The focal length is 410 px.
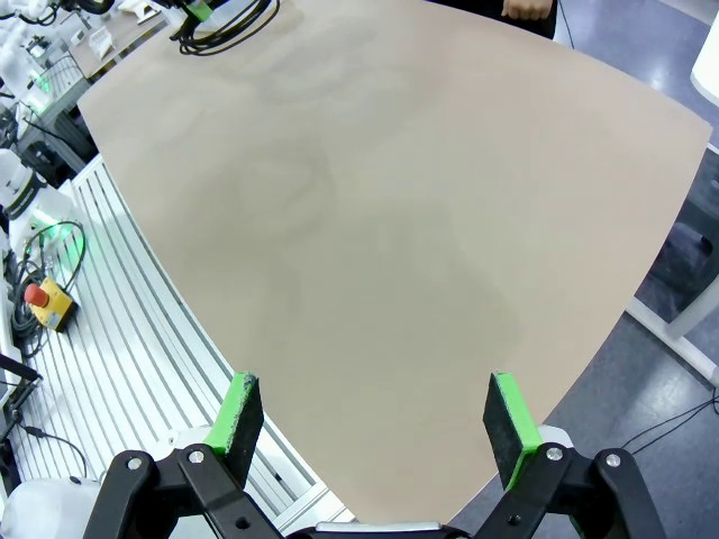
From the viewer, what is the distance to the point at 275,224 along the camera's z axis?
1.390ft

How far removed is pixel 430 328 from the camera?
1.088 feet

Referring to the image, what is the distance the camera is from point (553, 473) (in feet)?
0.265

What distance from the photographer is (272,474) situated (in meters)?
0.448

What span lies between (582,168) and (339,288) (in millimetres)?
277

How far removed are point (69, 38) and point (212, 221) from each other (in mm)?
3512

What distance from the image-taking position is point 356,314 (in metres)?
0.354

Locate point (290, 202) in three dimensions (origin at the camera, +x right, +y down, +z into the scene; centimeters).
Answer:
(-7.8, -8.3, 43.3)

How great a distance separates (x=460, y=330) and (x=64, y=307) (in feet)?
2.351

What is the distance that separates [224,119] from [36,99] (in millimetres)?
1615

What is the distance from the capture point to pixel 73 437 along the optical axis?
531mm

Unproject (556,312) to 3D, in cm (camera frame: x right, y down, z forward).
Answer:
(16.2, 2.8, 31.1)

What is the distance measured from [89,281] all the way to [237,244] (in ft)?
1.599

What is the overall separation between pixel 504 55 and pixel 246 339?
0.486 meters

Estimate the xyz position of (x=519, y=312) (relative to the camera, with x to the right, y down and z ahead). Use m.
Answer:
(0.131, 0.028, 0.319)

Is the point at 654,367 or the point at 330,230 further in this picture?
the point at 654,367

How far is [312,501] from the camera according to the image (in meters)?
0.422

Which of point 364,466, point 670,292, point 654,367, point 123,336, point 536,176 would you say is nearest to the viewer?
point 364,466

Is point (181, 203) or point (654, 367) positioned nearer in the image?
point (181, 203)

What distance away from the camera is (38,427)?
558 mm

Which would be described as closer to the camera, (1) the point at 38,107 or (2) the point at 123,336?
(2) the point at 123,336

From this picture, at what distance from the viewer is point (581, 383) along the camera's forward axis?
3.429 ft

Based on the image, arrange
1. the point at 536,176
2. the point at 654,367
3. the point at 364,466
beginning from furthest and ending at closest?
the point at 654,367 > the point at 536,176 > the point at 364,466
